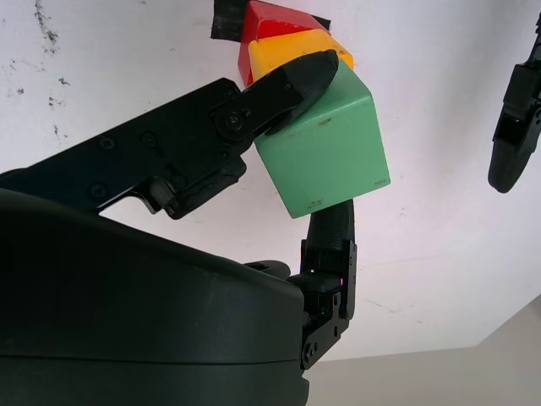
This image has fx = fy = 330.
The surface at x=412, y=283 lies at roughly 0.540 metres from the camera.
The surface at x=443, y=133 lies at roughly 0.337 metres from the camera.
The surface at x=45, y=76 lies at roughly 0.231 metres from the camera.
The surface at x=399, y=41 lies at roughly 0.264 metres from the camera.
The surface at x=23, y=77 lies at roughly 0.229 metres from the camera.
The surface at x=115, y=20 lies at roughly 0.217 metres from the camera.
